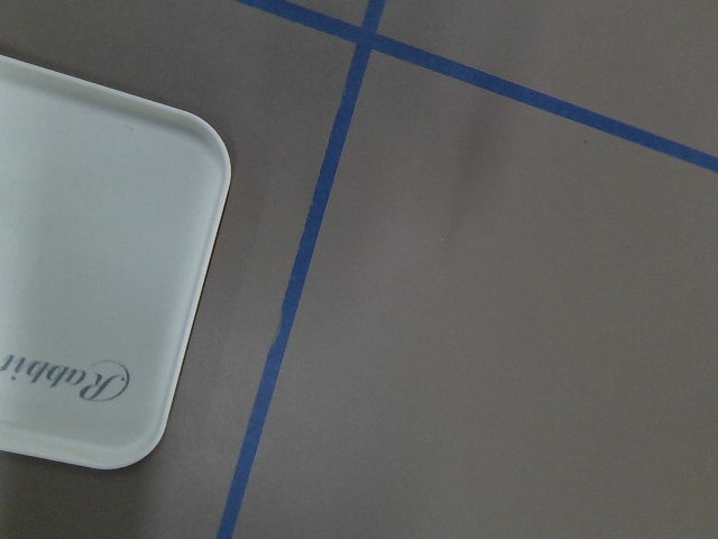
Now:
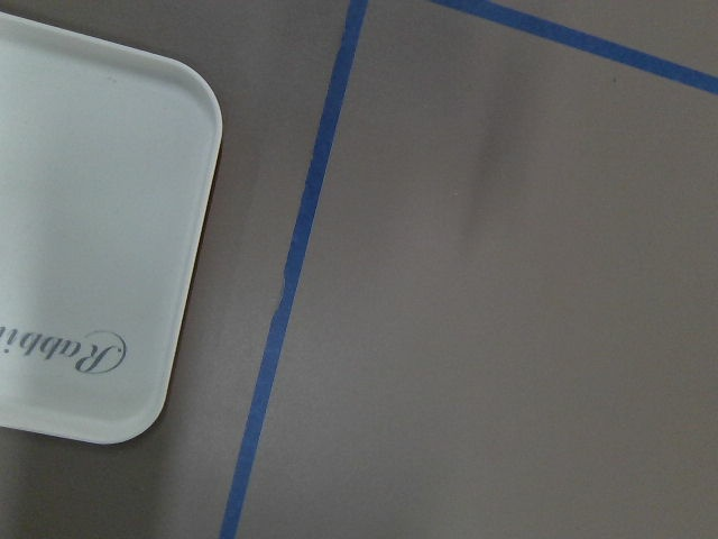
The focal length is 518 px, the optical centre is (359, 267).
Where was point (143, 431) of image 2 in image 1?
[142, 457]
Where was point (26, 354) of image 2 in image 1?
[32, 381]
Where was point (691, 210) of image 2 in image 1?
[651, 259]
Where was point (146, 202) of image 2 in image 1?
[155, 241]
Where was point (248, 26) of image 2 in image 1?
[257, 83]
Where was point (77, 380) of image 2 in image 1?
[81, 407]
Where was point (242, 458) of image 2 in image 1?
[236, 484]
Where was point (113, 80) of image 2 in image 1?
[130, 128]
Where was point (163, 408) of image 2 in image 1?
[163, 435]
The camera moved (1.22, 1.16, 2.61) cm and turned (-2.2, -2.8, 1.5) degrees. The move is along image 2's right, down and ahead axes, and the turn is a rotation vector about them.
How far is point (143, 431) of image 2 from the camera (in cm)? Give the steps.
Same point in image 1: (142, 457)
Lens distortion: small
With the camera's turn undone = (142, 457) rotated by (2.2, 2.8, -1.5) degrees = (178, 437)
Shift in x = 178 − 143 = 35 px
Pixels from centre = 178 − 359 = -181 px
Depth = (focal length × move right − pixels from centre × move ahead) / shift = (518 × 1.22 − (-181) × 2.61) / 35 = (631.96 − (-472.41)) / 35 = 1104.37 / 35 = 31.6 cm
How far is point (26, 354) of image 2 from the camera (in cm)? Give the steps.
Same point in image 1: (32, 381)
Lens distortion: small
With the camera's turn undone = (32, 381) rotated by (2.2, 2.8, -1.5) degrees = (71, 365)
Shift in x = 71 − 26 = 45 px
Pixels from centre = 71 − 359 = -288 px
Depth = (focal length × move right − pixels from centre × move ahead) / shift = (518 × 1.22 − (-288) × 2.61) / 45 = (631.96 − (-751.68)) / 45 = 1383.64 / 45 = 30.7 cm
